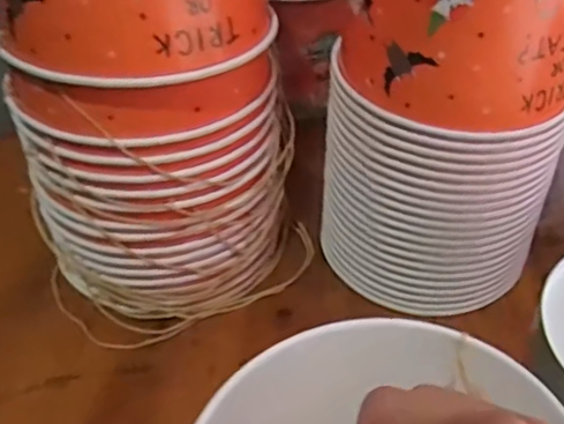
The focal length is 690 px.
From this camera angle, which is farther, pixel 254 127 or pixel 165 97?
pixel 254 127

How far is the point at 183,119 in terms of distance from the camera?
417 mm

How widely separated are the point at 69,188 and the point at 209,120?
0.094 m

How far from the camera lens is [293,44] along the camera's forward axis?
63.7cm

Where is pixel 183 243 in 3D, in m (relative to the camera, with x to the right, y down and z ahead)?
(-0.062, 0.020, 0.468)

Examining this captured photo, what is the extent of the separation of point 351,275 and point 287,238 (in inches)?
2.62

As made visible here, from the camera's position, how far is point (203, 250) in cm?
47.8

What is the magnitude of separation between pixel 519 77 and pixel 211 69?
17.6cm

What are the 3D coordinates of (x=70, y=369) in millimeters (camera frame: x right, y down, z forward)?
(-136, 103, 478)

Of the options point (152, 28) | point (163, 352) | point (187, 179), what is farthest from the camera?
point (163, 352)

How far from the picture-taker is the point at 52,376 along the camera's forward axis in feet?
1.560

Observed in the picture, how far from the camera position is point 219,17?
390mm

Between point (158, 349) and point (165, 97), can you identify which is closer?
point (165, 97)

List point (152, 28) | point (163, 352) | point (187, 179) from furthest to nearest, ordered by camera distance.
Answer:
point (163, 352) > point (187, 179) > point (152, 28)

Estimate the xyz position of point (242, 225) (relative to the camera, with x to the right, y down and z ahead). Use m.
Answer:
(-0.025, 0.009, 0.483)

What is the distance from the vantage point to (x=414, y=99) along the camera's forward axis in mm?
398

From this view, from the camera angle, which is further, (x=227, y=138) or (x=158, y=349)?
(x=158, y=349)

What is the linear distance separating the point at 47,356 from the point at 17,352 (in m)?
0.019

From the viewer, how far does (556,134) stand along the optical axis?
433 millimetres

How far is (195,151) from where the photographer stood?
0.428 meters

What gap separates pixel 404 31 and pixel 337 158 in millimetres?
133

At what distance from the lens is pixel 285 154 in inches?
20.13

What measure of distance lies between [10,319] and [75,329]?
0.046 metres
